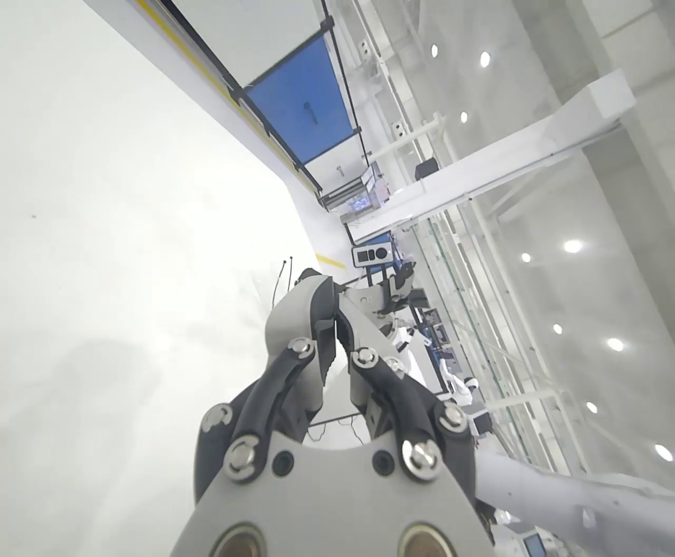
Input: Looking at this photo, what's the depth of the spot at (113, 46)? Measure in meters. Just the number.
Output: 0.272
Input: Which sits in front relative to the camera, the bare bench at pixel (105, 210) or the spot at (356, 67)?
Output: bare bench at pixel (105, 210)
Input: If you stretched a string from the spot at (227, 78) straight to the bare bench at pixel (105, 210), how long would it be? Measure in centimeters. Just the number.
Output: 236.6
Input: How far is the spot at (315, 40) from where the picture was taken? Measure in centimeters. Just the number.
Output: 178.6
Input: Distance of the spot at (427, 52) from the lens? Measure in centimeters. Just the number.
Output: 417.6
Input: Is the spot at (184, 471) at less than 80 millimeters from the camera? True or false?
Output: false
